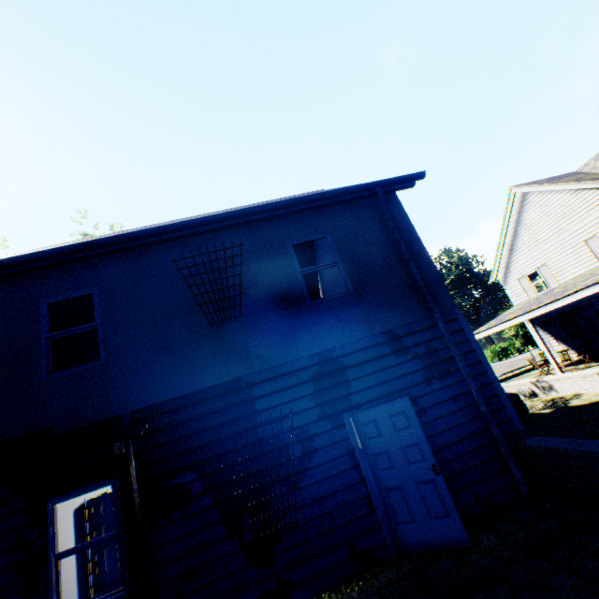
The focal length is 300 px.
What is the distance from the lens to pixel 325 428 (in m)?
5.41

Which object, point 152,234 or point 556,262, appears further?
point 556,262

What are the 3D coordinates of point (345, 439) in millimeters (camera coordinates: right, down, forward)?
(830, 2507, 5367)

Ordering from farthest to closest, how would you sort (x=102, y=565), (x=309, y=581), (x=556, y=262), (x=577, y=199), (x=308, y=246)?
1. (x=556, y=262)
2. (x=577, y=199)
3. (x=308, y=246)
4. (x=102, y=565)
5. (x=309, y=581)

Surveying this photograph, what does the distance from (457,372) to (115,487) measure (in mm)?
6419

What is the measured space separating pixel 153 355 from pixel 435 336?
221 inches

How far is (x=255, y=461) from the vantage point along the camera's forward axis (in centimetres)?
512

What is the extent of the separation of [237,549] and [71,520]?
5.99 m

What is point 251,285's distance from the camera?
632 centimetres

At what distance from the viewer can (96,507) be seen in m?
8.34

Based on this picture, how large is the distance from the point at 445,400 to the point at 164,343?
5.52 m

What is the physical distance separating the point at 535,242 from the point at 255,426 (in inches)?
880

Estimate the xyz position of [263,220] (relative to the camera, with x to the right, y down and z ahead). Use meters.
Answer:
(-0.83, -1.82, 6.90)

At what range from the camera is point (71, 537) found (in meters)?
7.52

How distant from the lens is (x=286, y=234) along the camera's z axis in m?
6.86

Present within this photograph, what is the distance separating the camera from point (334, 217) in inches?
282

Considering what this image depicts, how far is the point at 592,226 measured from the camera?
1633 cm

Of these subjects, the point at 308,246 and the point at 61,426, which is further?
the point at 308,246

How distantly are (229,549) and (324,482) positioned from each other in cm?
175

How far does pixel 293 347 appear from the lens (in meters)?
5.91

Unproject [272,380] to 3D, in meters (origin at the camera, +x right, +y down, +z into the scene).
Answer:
(-0.50, 1.52, 5.64)

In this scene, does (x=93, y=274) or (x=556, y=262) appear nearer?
(x=93, y=274)

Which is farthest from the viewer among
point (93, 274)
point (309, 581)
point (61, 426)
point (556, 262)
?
point (556, 262)
